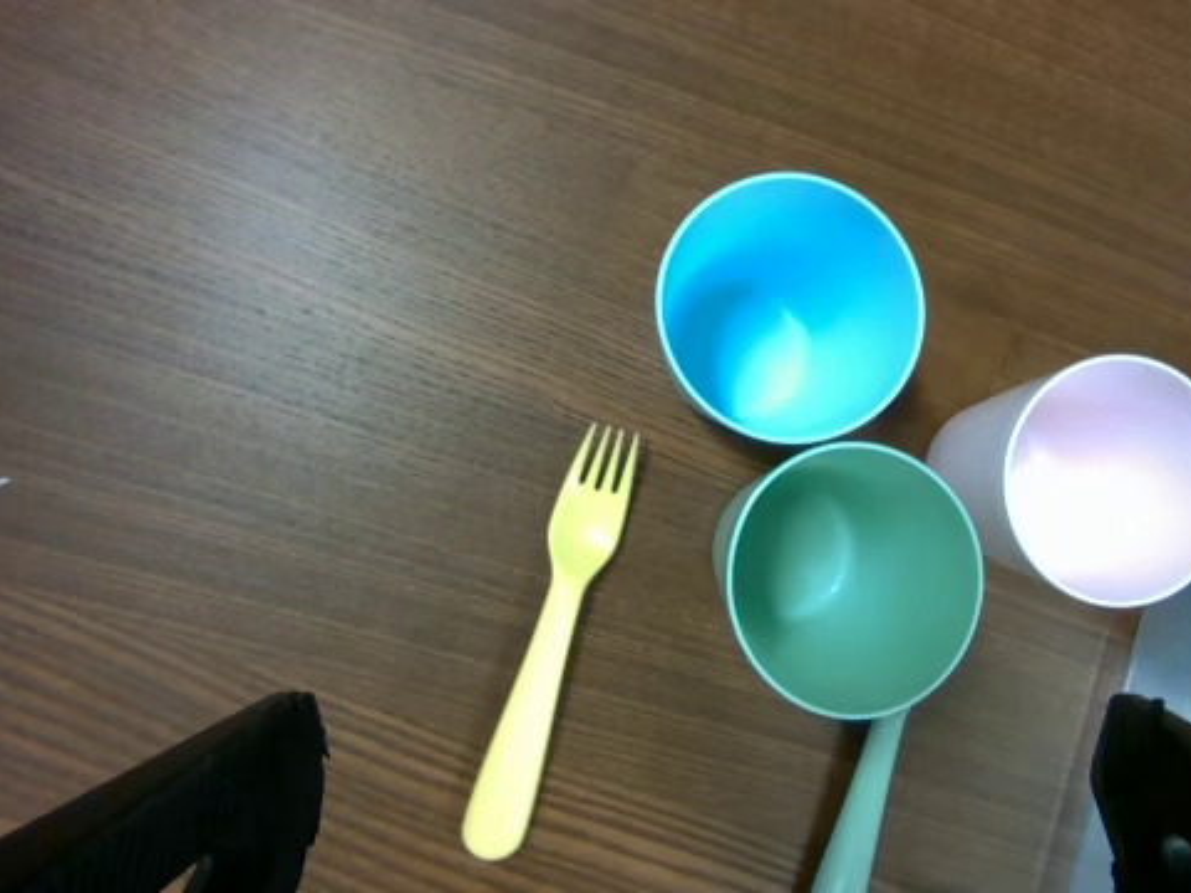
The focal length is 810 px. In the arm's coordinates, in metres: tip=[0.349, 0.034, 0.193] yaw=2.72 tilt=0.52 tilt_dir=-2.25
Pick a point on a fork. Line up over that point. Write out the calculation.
Fork: at (594, 497)
Spot straight below the gripper: (631, 562)
Error right in the image ≈ -0.013 m
Error up in the image ≈ 0.024 m
Image right, in the arm's axes = (cos(yaw), sin(yaw)) = (cos(2.72), sin(2.72)) = (-0.912, 0.409)
Image up, in the arm's axes = (-sin(yaw), cos(yaw)) = (-0.409, -0.912)
Move = error right × image right + error up × image up = -0.013 × (-0.912, 0.409) + 0.024 × (-0.409, -0.912) = (0.002, -0.027) m
Target = tip + move = (0.349, 0.034) + (0.002, -0.027) = (0.351, 0.007) m
Distance to move = √(0.002² + (-0.027)²) = 0.027 m
Lined up before the move (within 0.02 m)? 0.027 ≥ 0.02, so no
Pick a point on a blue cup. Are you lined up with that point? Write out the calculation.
Blue cup: at (792, 308)
Spot straight below the gripper: (631, 562)
Error right in the image ≈ 0.060 m
Error up in the image ≈ 0.096 m
Image right, in the arm's axes = (cos(yaw), sin(yaw)) = (cos(2.72), sin(2.72)) = (-0.912, 0.409)
Image up, in the arm's axes = (-sin(yaw), cos(yaw)) = (-0.409, -0.912)
Move = error right × image right + error up × image up = 0.060 × (-0.912, 0.409) + 0.096 × (-0.409, -0.912) = (-0.094, -0.063) m
Target = tip + move = (0.349, 0.034) + (-0.094, -0.063) = (0.255, -0.029) m
Distance to move = √((-0.094)² + (-0.063)²) = 0.113 m
Lined up (within 0.02 m)? 0.113 ≥ 0.02, so no
